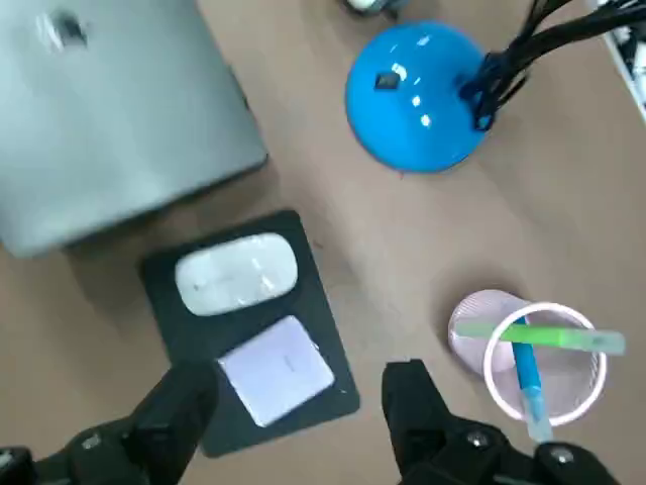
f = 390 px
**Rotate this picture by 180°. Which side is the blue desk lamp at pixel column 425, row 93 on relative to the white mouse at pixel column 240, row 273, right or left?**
left

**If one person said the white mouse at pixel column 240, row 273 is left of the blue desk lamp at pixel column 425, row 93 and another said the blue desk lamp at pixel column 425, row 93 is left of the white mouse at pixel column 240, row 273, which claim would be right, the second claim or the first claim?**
the first claim

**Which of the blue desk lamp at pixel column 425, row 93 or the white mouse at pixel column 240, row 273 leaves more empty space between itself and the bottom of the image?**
the blue desk lamp

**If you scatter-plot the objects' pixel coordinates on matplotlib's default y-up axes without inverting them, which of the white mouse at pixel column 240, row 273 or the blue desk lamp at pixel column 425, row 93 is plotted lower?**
the blue desk lamp

